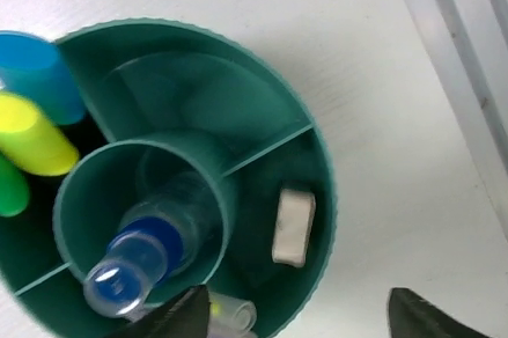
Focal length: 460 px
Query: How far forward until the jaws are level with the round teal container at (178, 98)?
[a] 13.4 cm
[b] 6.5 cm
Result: [a] 13.4 cm
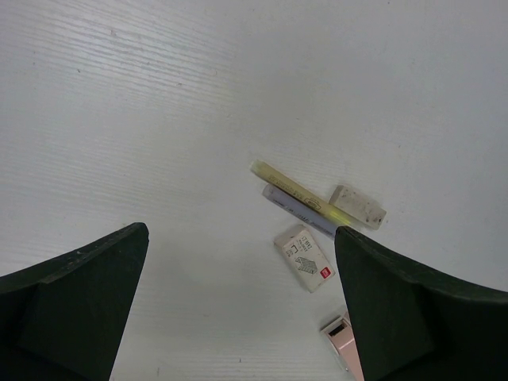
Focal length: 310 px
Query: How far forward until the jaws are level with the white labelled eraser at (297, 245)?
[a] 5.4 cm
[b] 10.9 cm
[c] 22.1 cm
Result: [a] 5.4 cm
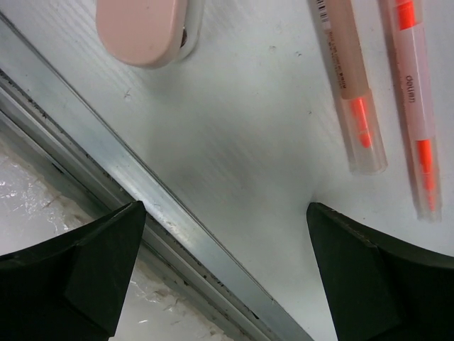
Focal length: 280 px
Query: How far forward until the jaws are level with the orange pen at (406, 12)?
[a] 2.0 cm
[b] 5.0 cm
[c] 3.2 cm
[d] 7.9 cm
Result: [c] 3.2 cm
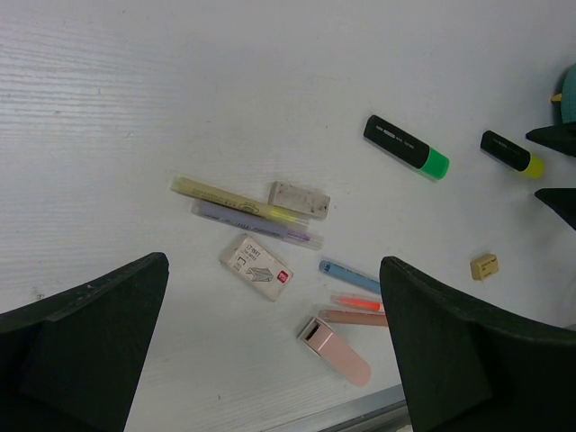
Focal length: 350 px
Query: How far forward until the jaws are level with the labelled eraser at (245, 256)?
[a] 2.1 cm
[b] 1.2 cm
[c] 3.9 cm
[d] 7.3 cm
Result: [d] 7.3 cm
